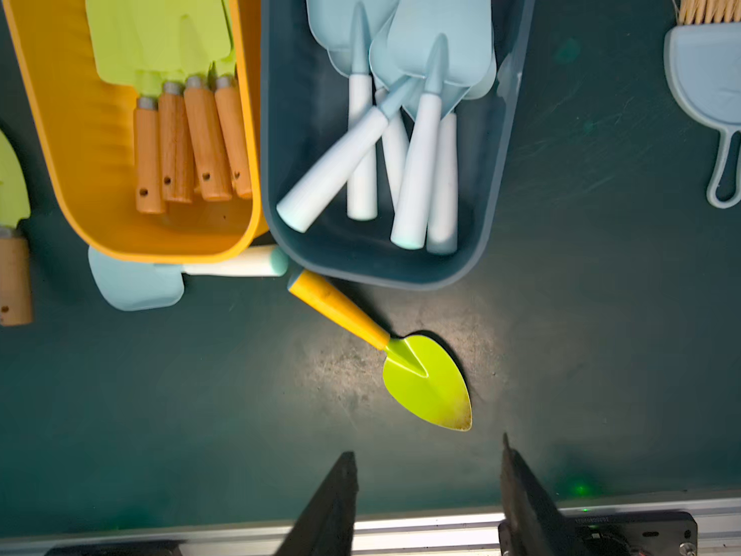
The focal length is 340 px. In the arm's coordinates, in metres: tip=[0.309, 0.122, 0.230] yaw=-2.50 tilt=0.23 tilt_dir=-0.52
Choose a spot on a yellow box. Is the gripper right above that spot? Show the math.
Yellow box: pixel (82, 109)
Where the gripper would land: (451, 281)
Gap right in the image ≈ -0.291 m
Gap up in the image ≈ 0.130 m
Image right, in the arm's axes = (cos(yaw), sin(yaw)) = (cos(-2.50), sin(-2.50)) = (-0.801, -0.598)
Image up, in the arm's axes = (-sin(yaw), cos(yaw)) = (0.598, -0.801)
Move = gap right × image right + gap up × image up = -0.291 × (-0.801, -0.598) + 0.130 × (0.598, -0.801) = (0.311, 0.070) m
Goal = tip + move = (0.309, 0.122) + (0.311, 0.070) = (0.620, 0.192) m
Length of the move = √(0.311² + 0.070²) = 0.319 m
Lined up (within 0.02 m)? 0.319 ≥ 0.02, so no
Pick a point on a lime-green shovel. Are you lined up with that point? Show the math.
Lime-green shovel: pixel (423, 380)
Where the gripper would land: (451, 281)
Gap right in the image ≈ -0.025 m
Gap up in the image ≈ -0.094 m
Image right, in the arm's axes = (cos(yaw), sin(yaw)) = (cos(-2.50), sin(-2.50)) = (-0.801, -0.598)
Image up, in the arm's axes = (-sin(yaw), cos(yaw)) = (0.598, -0.801)
Move = gap right × image right + gap up × image up = -0.025 × (-0.801, -0.598) + (-0.094) × (0.598, -0.801) = (-0.036, 0.090) m
Goal = tip + move = (0.309, 0.122) + (-0.036, 0.090) = (0.273, 0.212) m
Length of the move = √((-0.036)² + 0.090²) = 0.097 m
Lined up (within 0.02 m)? 0.097 ≥ 0.02, so no
